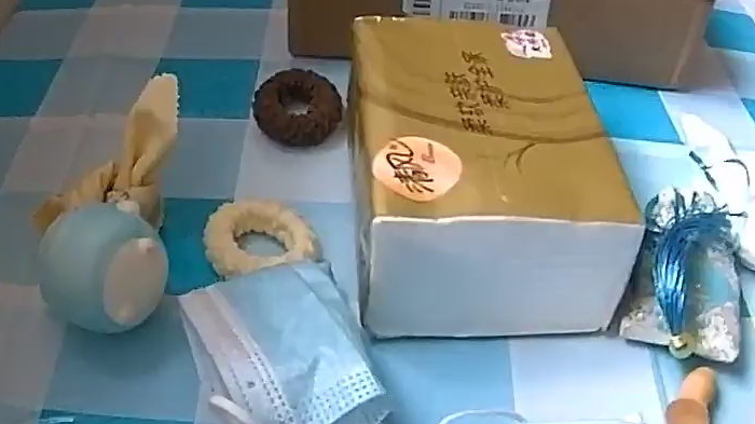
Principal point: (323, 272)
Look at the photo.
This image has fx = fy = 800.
Camera-frame coordinates of the cream hair scrunchie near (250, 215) (x right, y down, z forward), in inches?
Answer:
-0.9, -0.9, 12.8
where is the round blue toy relative to the camera? answer as x, y, z in inches, using x right, y down, z forward.
Answer:
-2.7, -0.2, 10.5
